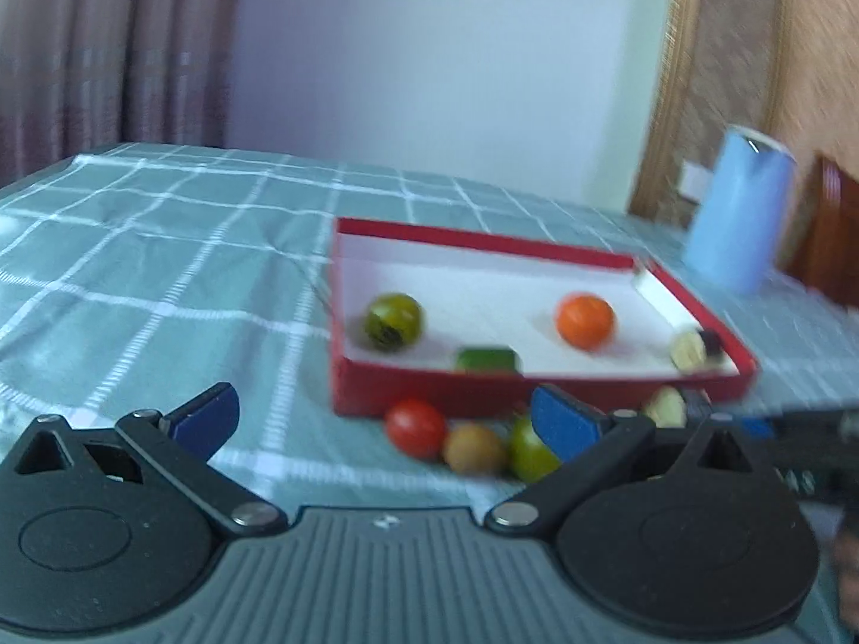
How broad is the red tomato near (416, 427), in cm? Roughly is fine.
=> 3 cm
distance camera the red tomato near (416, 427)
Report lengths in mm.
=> 184 mm
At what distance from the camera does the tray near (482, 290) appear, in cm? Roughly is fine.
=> 35 cm
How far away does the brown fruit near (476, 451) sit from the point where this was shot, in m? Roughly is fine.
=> 0.17 m
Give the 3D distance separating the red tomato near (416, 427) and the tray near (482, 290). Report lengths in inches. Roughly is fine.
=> 7 in
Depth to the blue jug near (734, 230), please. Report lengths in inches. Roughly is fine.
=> 19 in
